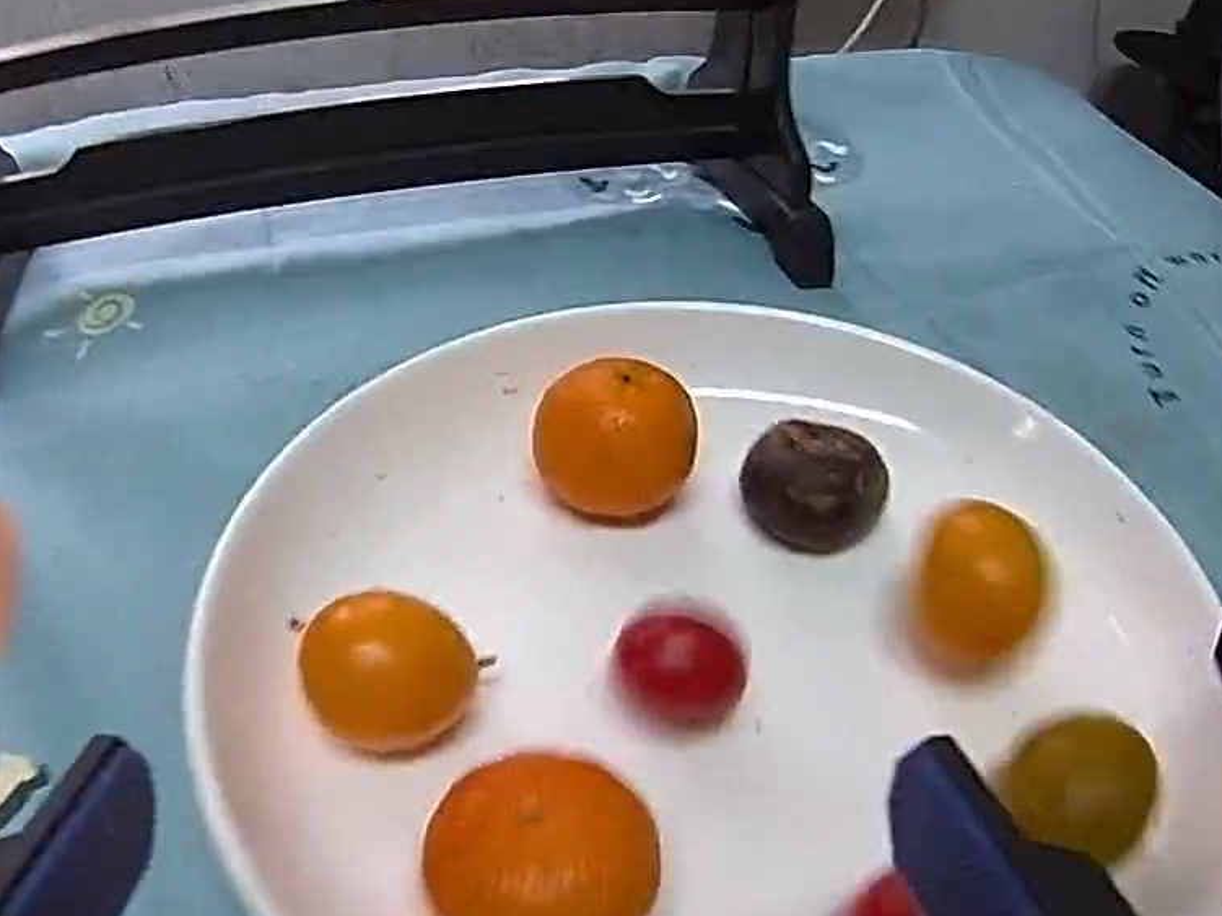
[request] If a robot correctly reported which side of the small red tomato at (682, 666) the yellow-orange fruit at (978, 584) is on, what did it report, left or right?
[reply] right
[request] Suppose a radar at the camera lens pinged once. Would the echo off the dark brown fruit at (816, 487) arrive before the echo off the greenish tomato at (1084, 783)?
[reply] no
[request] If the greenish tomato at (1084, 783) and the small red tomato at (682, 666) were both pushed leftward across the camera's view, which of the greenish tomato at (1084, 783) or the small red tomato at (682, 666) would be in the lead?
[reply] the small red tomato
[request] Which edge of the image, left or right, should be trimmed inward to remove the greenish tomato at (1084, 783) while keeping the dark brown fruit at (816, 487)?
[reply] right
